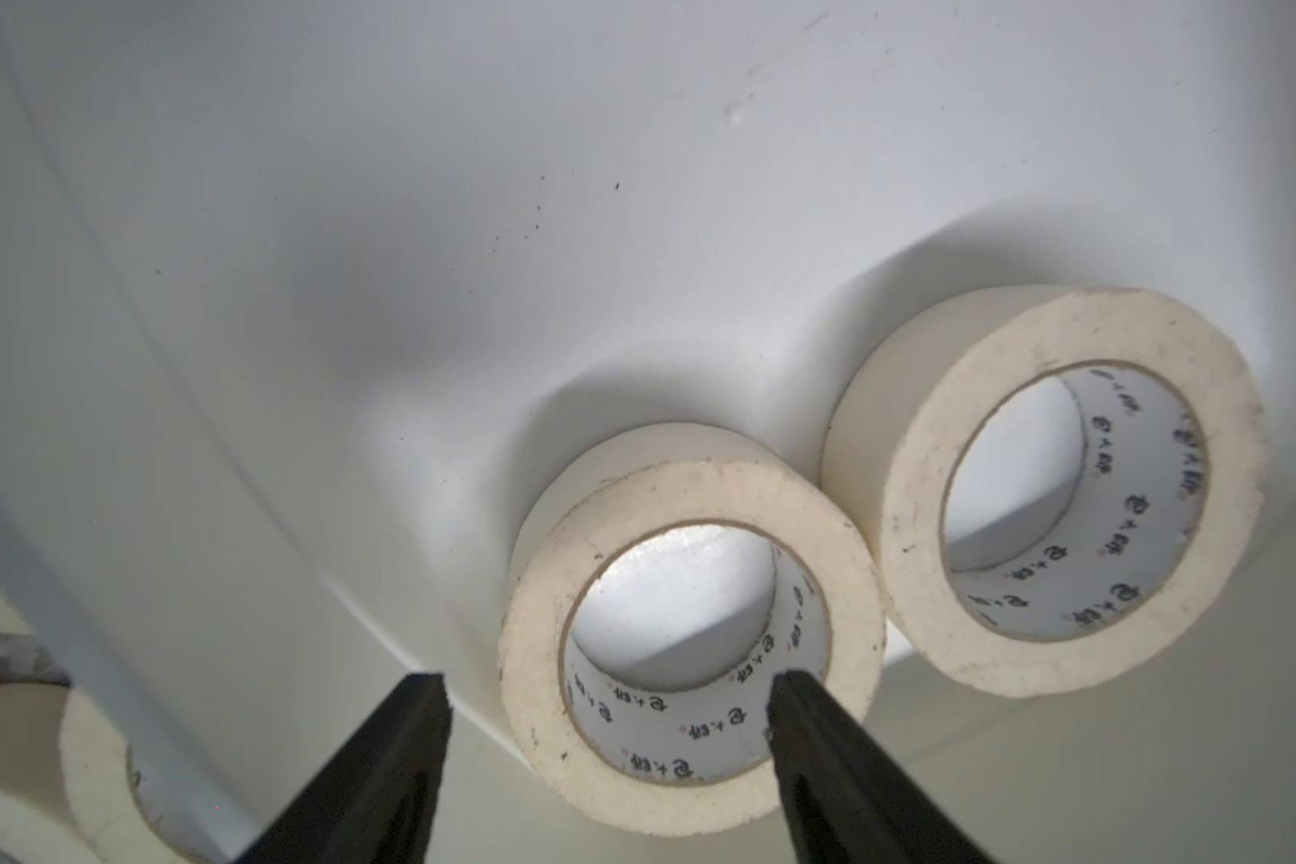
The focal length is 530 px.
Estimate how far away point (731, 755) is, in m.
0.167
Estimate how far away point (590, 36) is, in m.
0.150
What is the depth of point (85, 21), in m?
0.134
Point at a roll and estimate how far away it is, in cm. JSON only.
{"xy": [648, 758], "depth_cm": 16.6}
